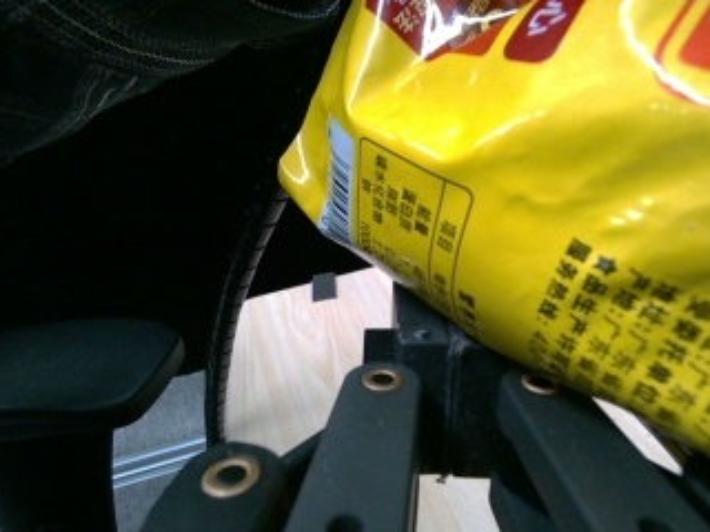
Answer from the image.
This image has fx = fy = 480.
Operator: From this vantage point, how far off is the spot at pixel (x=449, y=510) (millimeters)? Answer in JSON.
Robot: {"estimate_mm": 226}
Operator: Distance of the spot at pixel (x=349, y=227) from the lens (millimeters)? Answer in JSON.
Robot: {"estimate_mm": 89}
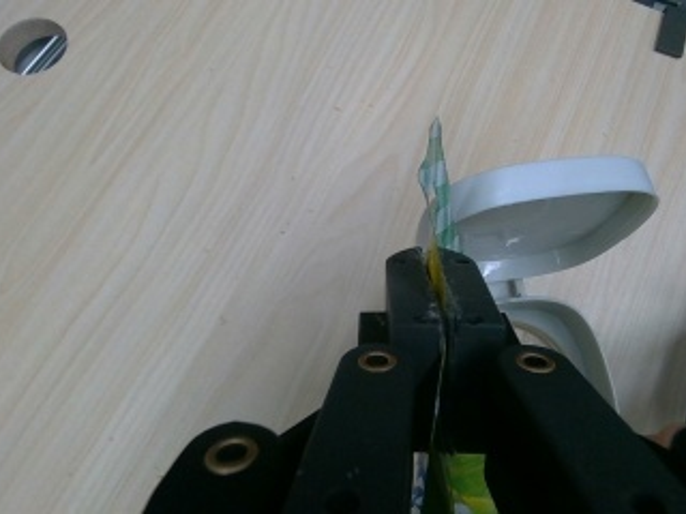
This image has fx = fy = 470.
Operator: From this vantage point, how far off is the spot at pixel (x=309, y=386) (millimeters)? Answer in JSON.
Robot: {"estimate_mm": 284}
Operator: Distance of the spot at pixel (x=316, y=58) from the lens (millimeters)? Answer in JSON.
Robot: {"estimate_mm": 350}
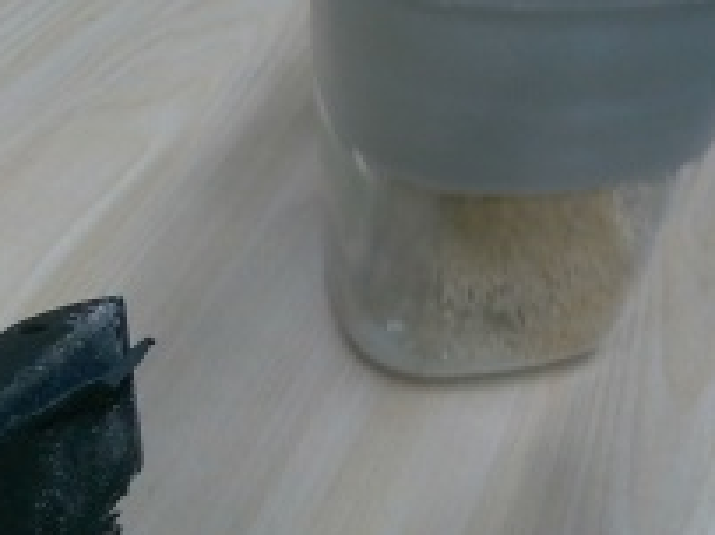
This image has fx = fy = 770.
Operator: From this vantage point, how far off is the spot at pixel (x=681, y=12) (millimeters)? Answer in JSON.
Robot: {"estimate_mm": 100}
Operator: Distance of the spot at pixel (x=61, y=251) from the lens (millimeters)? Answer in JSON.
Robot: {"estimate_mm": 205}
